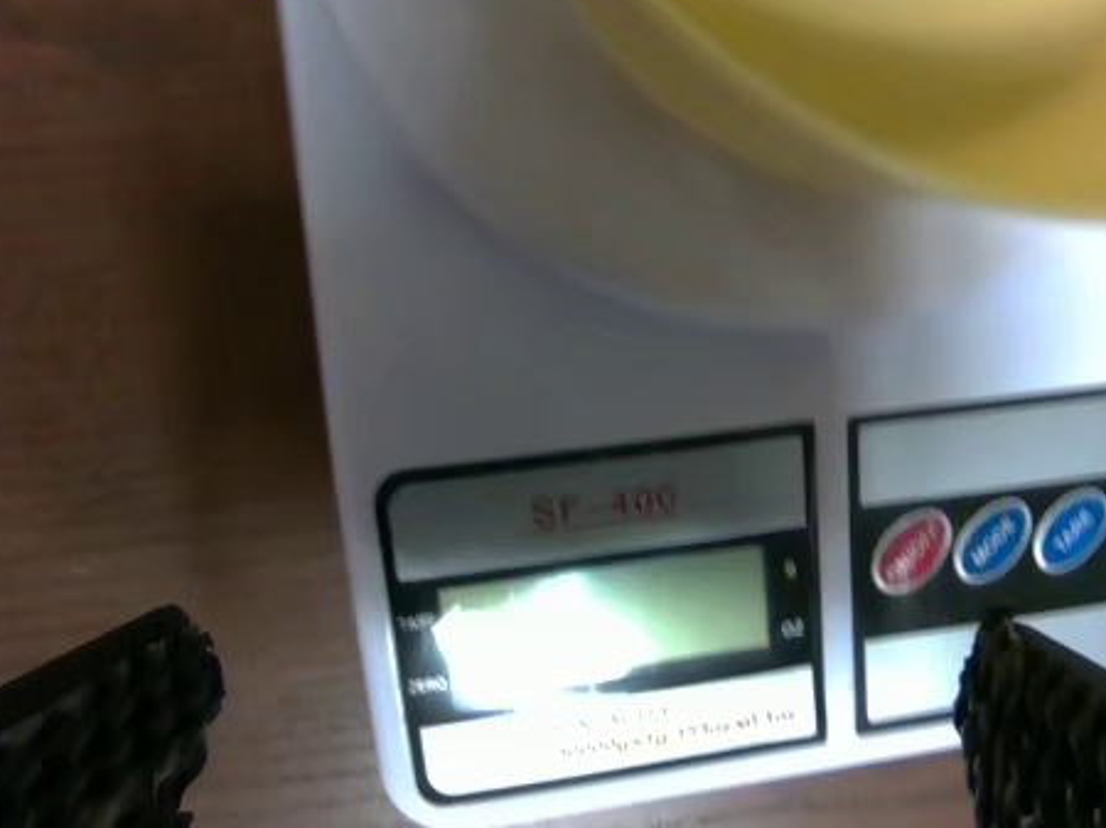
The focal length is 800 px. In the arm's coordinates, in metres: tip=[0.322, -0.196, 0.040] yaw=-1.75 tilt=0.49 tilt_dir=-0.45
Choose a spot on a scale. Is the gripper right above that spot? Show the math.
Scale: at (704, 485)
Where the gripper would land: (565, 606)
Gap right in the picture: about 0.021 m
Gap up in the picture: about 0.019 m
Picture right, in the arm's axes = (cos(yaw), sin(yaw)) = (cos(-1.75), sin(-1.75)) = (-0.178, -0.984)
Picture up, in the arm's axes = (-sin(yaw), cos(yaw)) = (0.984, -0.178)
Move = gap right * picture right + gap up * picture up = 0.021 * (-0.178, -0.984) + 0.019 * (0.984, -0.178) = (0.015, -0.024) m
Goal = tip + move = (0.322, -0.196) + (0.015, -0.024) = (0.337, -0.220) m
Length of the move = sqrt(0.015^2 + (-0.024)^2) = 0.028 m
Lined up (within 0.02 m)? 0.028 >= 0.02, so no
